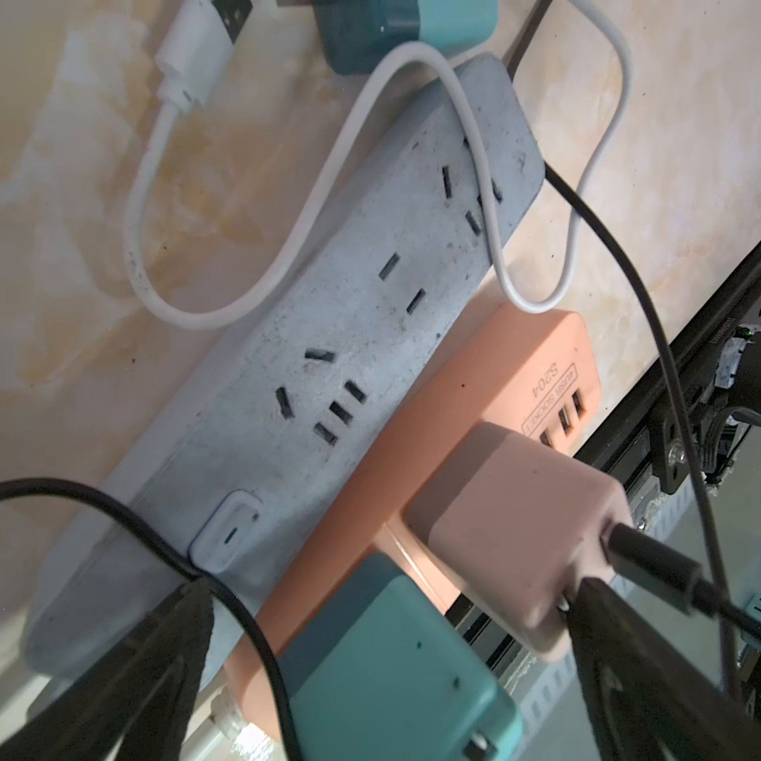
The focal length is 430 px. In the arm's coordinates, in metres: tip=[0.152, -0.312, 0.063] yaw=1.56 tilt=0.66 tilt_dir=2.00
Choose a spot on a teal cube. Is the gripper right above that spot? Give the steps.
Teal cube: pixel (397, 657)
Going straight down, the gripper lands at: (323, 545)
Error right in the image ~ 0.001 m
Error up in the image ~ -0.008 m
Image right, in the arm's axes = (cos(yaw), sin(yaw)) = (cos(1.56), sin(1.56)) = (0.011, 1.000)
Image up, in the arm's axes = (-sin(yaw), cos(yaw)) = (-1.000, 0.011)
Move = error right * image right + error up * image up = 0.001 * (0.011, 1.000) + (-0.008) * (-1.000, 0.011) = (0.008, 0.001) m
Goal = tip + move = (0.152, -0.312) + (0.008, 0.001) = (0.160, -0.311) m
Length of the move = sqrt(0.008**2 + 0.001**2) = 0.008 m
Lined up (within 0.02 m)? 0.008 < 0.02, so yes
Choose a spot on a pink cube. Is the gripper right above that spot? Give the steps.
Pink cube: pixel (515, 527)
Going straight down, the gripper lands at: (323, 545)
Error right in the image ~ 0.033 m
Error up in the image ~ 0.012 m
Image right, in the arm's axes = (cos(yaw), sin(yaw)) = (cos(1.56), sin(1.56)) = (0.011, 1.000)
Image up, in the arm's axes = (-sin(yaw), cos(yaw)) = (-1.000, 0.011)
Move = error right * image right + error up * image up = 0.033 * (0.011, 1.000) + 0.012 * (-1.000, 0.011) = (-0.012, 0.033) m
Goal = tip + move = (0.152, -0.312) + (-0.012, 0.033) = (0.140, -0.279) m
Length of the move = sqrt((-0.012)**2 + 0.033**2) = 0.035 m
Lined up (within 0.02 m)? 0.035 >= 0.02, so no
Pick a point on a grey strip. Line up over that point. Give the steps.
Grey strip: pixel (366, 331)
Going straight down, the gripper lands at: (323, 545)
Error right in the image ~ 0.011 m
Error up in the image ~ 0.055 m
Image right, in the arm's axes = (cos(yaw), sin(yaw)) = (cos(1.56), sin(1.56)) = (0.011, 1.000)
Image up, in the arm's axes = (-sin(yaw), cos(yaw)) = (-1.000, 0.011)
Move = error right * image right + error up * image up = 0.011 * (0.011, 1.000) + 0.055 * (-1.000, 0.011) = (-0.055, 0.012) m
Goal = tip + move = (0.152, -0.312) + (-0.055, 0.012) = (0.097, -0.300) m
Length of the move = sqrt((-0.055)**2 + 0.012**2) = 0.056 m
Already lined up (within 0.02 m)? 0.056 >= 0.02, so no
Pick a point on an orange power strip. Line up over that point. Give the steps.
Orange power strip: pixel (508, 394)
Going straight down, the gripper lands at: (323, 545)
Error right in the image ~ 0.067 m
Error up in the image ~ 0.032 m
Image right, in the arm's axes = (cos(yaw), sin(yaw)) = (cos(1.56), sin(1.56)) = (0.011, 1.000)
Image up, in the arm's axes = (-sin(yaw), cos(yaw)) = (-1.000, 0.011)
Move = error right * image right + error up * image up = 0.067 * (0.011, 1.000) + 0.032 * (-1.000, 0.011) = (-0.031, 0.067) m
Goal = tip + move = (0.152, -0.312) + (-0.031, 0.067) = (0.121, -0.245) m
Length of the move = sqrt((-0.031)**2 + 0.067**2) = 0.074 m
Already lined up (within 0.02 m)? 0.074 >= 0.02, so no
